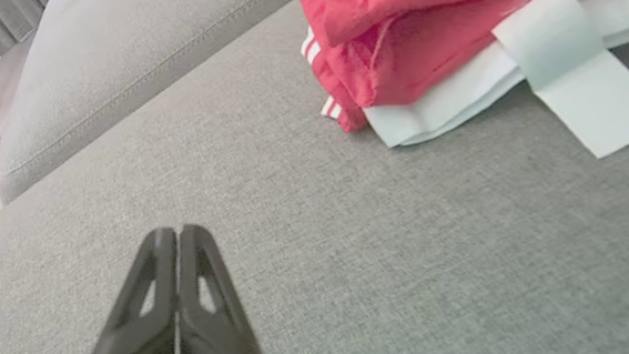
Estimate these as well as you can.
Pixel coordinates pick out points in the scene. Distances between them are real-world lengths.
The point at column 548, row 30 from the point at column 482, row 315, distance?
The point at column 548, row 30 and the point at column 482, row 315 are 10.1 cm apart.
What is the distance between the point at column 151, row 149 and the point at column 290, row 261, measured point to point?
Straight-line distance, the point at column 151, row 149 to the point at column 290, row 261: 16.2 cm.
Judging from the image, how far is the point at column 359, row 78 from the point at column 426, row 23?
The point at column 426, row 23 lies at a distance from the point at column 359, row 78 of about 3.0 cm.
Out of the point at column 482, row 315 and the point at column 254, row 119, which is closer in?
Of the point at column 482, row 315 and the point at column 254, row 119, nearest the camera position is the point at column 482, row 315.
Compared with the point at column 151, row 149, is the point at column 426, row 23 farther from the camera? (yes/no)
no
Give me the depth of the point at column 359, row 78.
The point at column 359, row 78 is at a depth of 23.3 cm.
